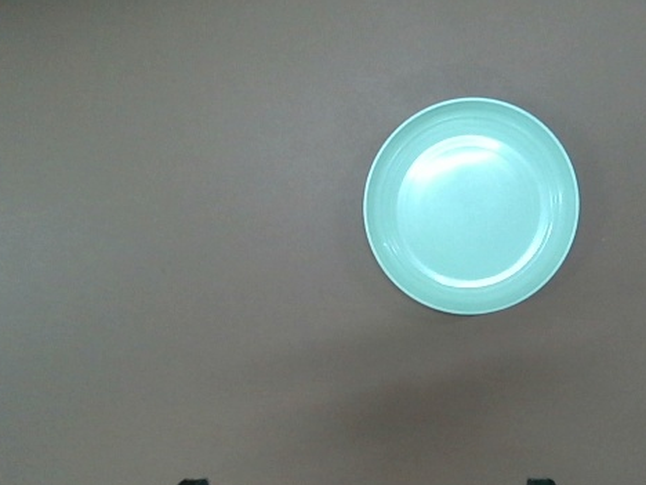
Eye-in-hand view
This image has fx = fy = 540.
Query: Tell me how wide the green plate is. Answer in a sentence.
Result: The green plate is approximately 19.6 centimetres in width.
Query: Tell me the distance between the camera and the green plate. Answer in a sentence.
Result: The green plate is at a depth of 50.9 centimetres.
